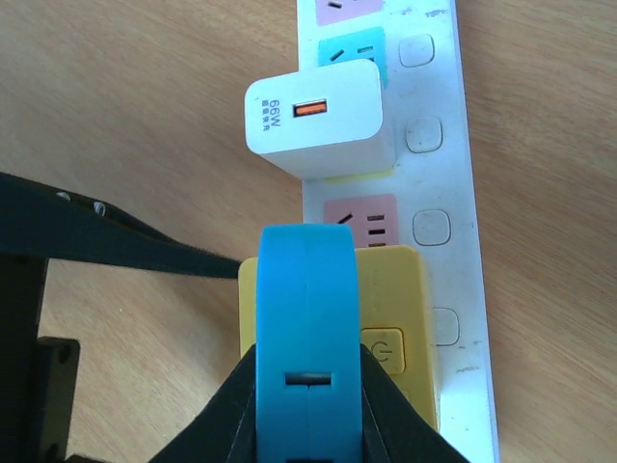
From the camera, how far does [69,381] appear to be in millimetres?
158

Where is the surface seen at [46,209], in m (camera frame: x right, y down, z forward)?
(-0.075, -0.005, 0.109)

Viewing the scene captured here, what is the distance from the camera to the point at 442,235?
0.16 meters

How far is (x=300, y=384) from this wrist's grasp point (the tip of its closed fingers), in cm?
3.4

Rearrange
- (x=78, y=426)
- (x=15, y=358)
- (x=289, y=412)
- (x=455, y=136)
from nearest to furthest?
(x=289, y=412)
(x=15, y=358)
(x=455, y=136)
(x=78, y=426)

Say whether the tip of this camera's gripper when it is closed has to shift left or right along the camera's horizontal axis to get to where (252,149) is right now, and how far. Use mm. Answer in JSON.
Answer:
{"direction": "left", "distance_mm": 20}

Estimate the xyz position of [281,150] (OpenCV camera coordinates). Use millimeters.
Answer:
(-9, -27, 133)

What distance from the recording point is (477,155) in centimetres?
18.8

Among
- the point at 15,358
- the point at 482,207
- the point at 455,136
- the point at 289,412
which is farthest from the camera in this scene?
the point at 482,207

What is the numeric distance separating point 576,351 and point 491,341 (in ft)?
0.11

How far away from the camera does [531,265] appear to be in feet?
0.57

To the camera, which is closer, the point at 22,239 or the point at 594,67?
the point at 22,239

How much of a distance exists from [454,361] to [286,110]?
0.12m

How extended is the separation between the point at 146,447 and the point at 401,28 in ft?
0.91

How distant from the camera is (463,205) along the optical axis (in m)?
0.16

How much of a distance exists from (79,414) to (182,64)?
249 mm

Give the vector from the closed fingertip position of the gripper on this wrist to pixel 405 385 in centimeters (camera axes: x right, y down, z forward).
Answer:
(2.7, 1.0, 1.1)

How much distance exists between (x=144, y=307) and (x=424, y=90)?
0.21 m

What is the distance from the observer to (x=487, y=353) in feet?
0.49

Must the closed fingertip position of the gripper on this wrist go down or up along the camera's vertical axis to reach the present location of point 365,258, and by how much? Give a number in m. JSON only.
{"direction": "up", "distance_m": 0.025}

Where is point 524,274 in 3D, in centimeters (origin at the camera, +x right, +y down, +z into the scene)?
(10.1, 2.1, 17.4)

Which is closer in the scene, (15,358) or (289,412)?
(289,412)

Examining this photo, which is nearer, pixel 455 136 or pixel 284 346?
pixel 284 346

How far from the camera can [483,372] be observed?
14.8 cm

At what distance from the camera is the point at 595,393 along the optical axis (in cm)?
15.9

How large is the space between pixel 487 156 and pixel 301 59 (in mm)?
106

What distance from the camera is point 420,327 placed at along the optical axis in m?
0.11
